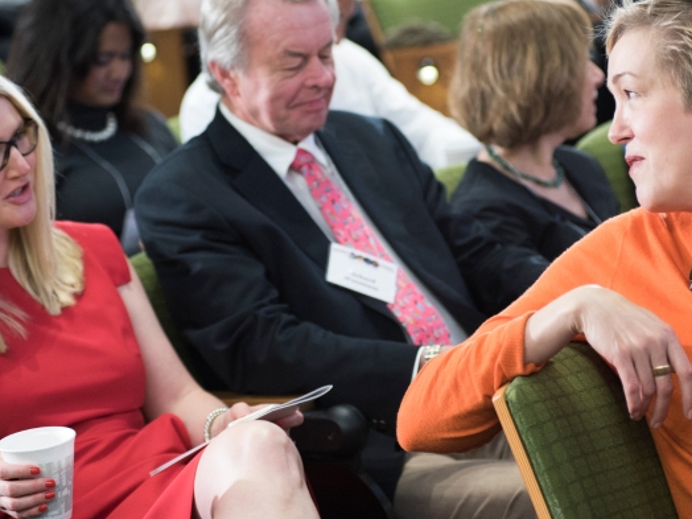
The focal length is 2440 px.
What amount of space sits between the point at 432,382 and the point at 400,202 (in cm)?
209

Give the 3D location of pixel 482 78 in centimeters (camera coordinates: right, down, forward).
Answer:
(35, -46, 624)

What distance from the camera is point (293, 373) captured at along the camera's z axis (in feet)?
16.1

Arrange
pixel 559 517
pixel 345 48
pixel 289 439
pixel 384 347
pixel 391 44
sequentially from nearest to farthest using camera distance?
pixel 559 517
pixel 289 439
pixel 384 347
pixel 345 48
pixel 391 44

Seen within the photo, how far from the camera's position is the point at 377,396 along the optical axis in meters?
4.87

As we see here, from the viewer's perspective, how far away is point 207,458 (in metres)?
4.07

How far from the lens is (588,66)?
6281mm

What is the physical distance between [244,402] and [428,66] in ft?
16.3

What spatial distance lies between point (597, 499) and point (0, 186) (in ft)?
5.02

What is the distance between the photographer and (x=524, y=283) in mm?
5589

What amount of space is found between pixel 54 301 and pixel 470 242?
4.99 feet

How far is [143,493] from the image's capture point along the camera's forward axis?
4202 millimetres

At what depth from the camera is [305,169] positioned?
18.2 feet

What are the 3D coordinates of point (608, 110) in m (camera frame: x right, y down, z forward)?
(1.03, -0.59, 9.56)

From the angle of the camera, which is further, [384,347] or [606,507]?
[384,347]

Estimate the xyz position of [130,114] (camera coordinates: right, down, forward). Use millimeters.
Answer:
(-693, -466, 7817)

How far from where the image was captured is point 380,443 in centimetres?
502

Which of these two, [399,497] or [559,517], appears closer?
[559,517]

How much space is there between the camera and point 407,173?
5897 mm

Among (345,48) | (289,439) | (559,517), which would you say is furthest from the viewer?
(345,48)

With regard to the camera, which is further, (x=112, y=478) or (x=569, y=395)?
(x=112, y=478)

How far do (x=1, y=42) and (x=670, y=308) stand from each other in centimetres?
777

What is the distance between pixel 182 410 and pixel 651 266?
1.37 metres
